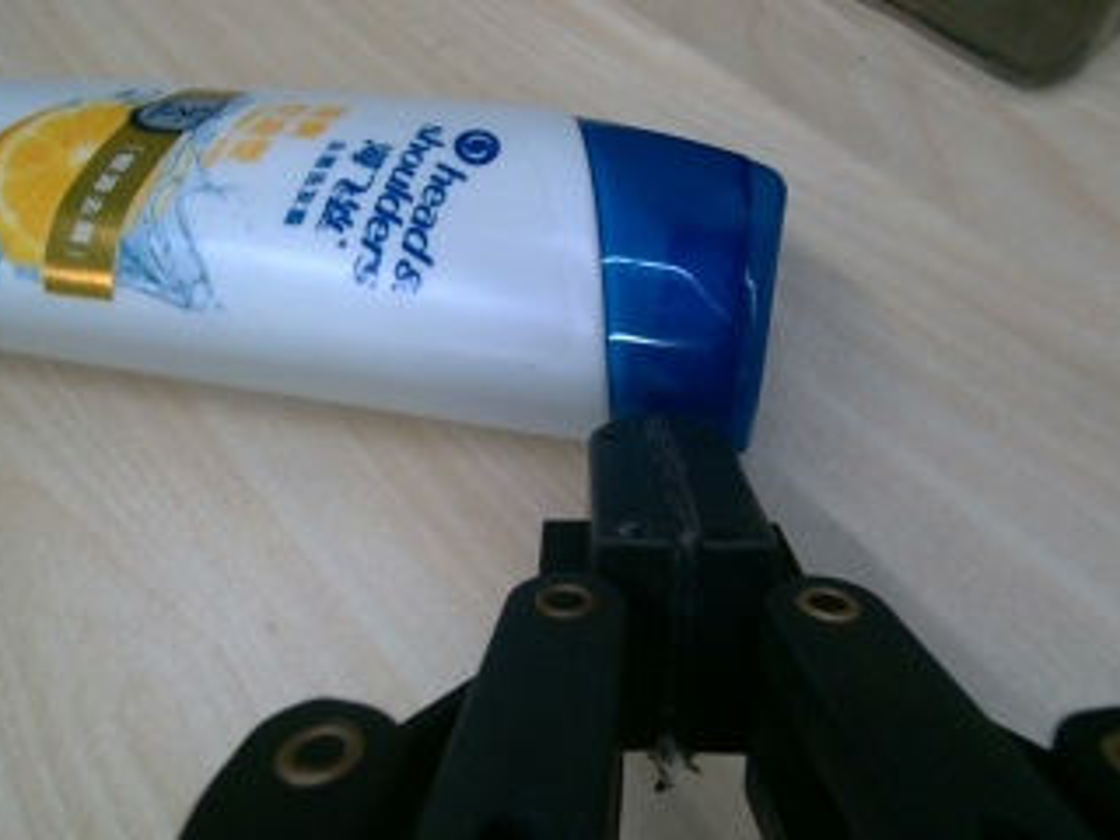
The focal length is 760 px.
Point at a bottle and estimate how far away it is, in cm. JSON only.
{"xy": [456, 260], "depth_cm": 11.1}
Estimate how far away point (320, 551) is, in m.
0.130
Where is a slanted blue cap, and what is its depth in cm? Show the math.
Position in the image: (687, 197)
Opposite edges: (604, 277), (771, 299)
Size in pixels = √((771 - 604)² + (299 - 277)²) = 168 px
True size ≈ 2.4 cm
Depth = focal length · true size / size in pixels = 760 · 2.4 / 168 = 10.9 cm
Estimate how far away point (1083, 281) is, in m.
0.130
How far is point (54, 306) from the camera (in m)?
0.125
